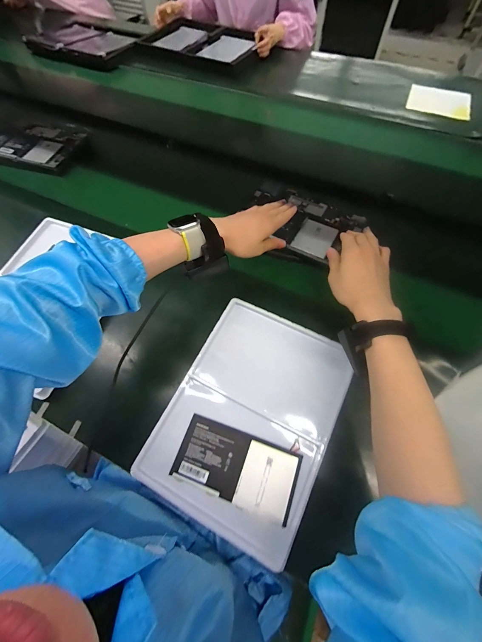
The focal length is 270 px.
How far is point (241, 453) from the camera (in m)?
0.399
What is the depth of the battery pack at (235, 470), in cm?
38.4
